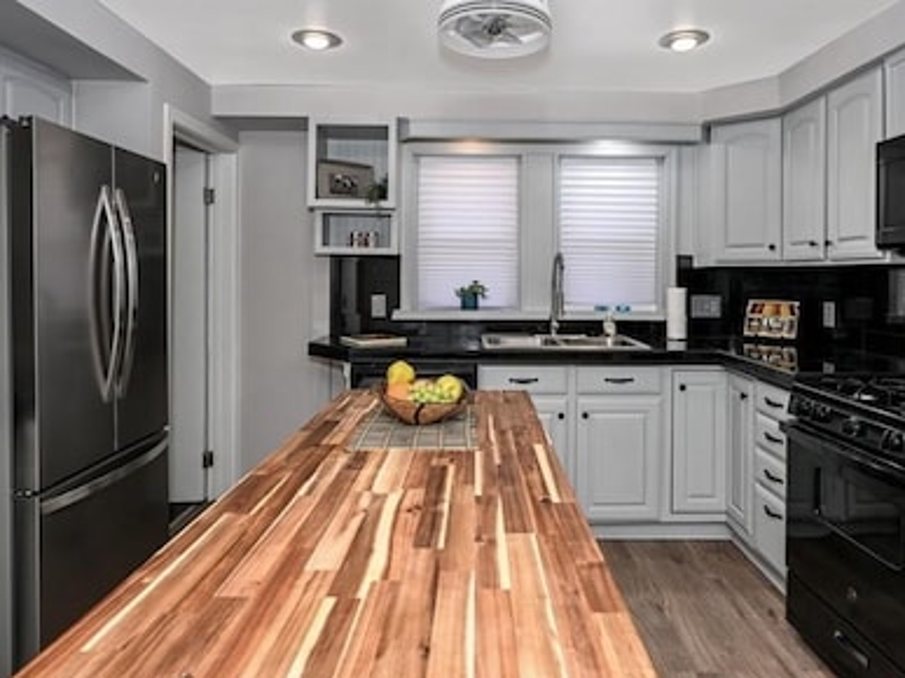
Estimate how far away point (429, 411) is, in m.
1.853
